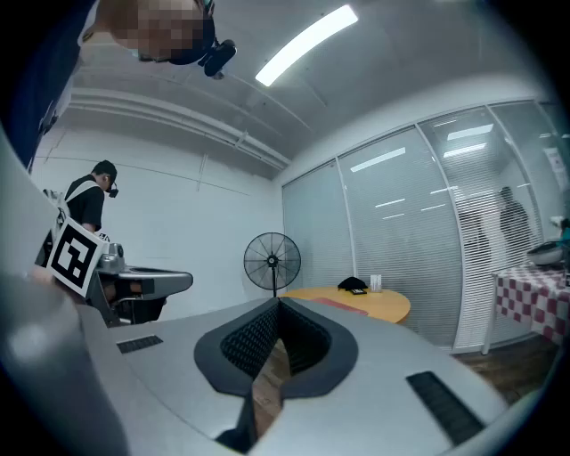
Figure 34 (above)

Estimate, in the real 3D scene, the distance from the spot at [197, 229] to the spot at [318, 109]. approx. 8.8 feet
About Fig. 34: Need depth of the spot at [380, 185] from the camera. approx. 3.9 feet
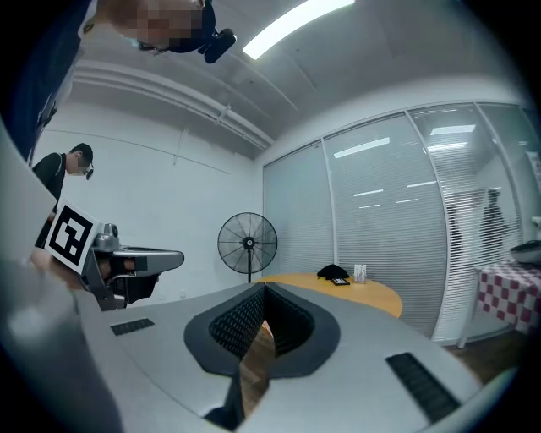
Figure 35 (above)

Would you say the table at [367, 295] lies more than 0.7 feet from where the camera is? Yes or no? yes
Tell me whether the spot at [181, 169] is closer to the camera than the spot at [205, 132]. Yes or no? yes
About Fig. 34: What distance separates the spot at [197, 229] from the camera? approx. 4.8 feet
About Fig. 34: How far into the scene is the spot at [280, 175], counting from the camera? approx. 7.6 feet
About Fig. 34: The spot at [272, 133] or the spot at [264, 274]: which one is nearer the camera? the spot at [264, 274]
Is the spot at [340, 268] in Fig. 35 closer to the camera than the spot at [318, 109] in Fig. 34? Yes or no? yes
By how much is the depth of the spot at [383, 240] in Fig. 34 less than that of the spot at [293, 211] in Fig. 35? 1.5 feet
